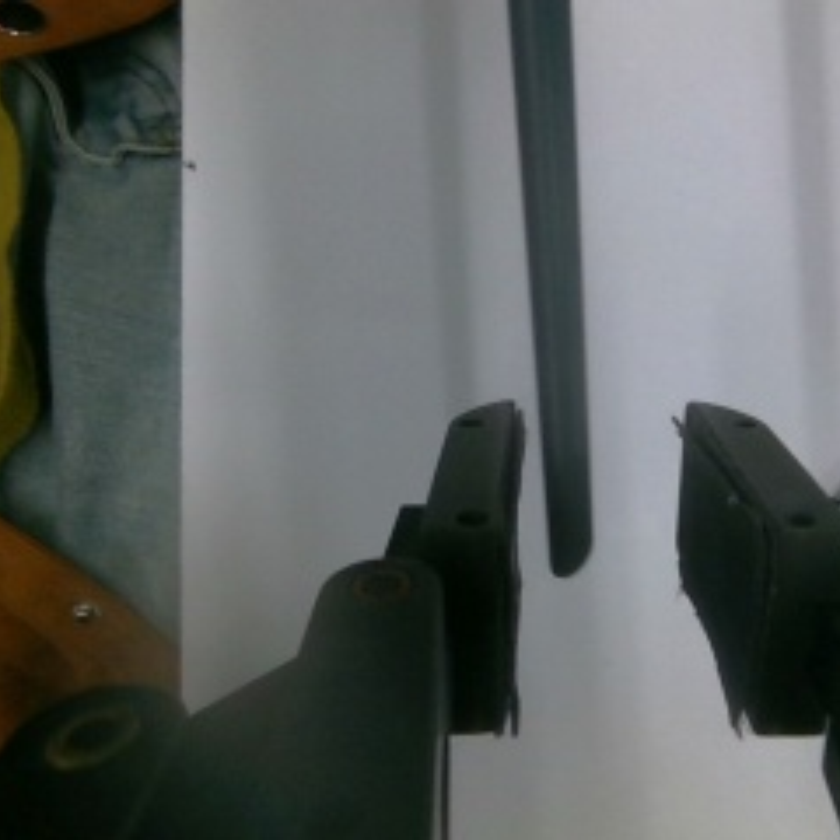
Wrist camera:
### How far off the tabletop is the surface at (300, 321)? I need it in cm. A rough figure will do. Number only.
0

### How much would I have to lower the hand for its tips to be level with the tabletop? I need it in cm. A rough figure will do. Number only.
7

